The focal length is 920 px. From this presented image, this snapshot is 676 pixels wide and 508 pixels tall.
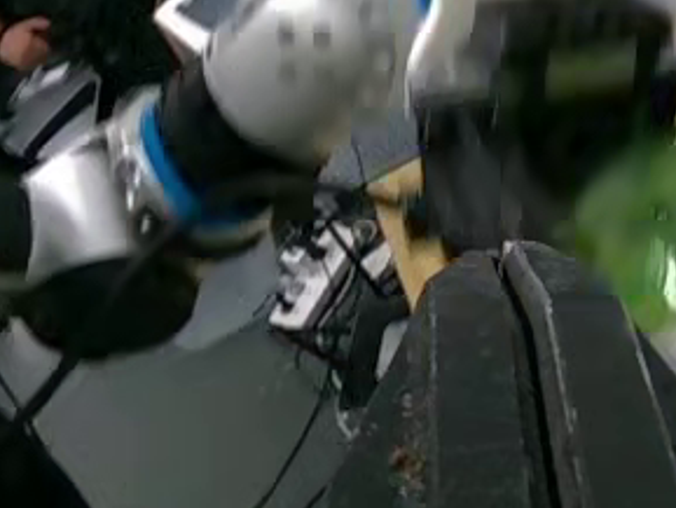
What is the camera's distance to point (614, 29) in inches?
7.18

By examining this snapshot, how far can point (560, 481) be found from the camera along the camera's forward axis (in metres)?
0.064

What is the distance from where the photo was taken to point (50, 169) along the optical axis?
14.70 inches

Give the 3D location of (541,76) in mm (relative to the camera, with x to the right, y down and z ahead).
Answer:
(43, -37, 187)

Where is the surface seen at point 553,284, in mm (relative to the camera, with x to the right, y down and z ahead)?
(19, 3, 81)

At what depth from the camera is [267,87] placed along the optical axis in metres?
0.305

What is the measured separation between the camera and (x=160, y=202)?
1.144 ft

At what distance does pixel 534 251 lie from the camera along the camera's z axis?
0.090 m

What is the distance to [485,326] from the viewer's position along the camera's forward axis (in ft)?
0.252

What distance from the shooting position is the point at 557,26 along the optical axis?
0.185 m

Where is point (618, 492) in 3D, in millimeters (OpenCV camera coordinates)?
(19, 16, 61)

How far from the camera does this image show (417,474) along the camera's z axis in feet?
0.215

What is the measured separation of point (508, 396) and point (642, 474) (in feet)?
0.037

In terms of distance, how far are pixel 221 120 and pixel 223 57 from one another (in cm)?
2.4

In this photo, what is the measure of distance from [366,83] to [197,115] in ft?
0.218

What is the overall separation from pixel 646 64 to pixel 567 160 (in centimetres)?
2.7

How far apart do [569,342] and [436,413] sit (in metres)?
0.013
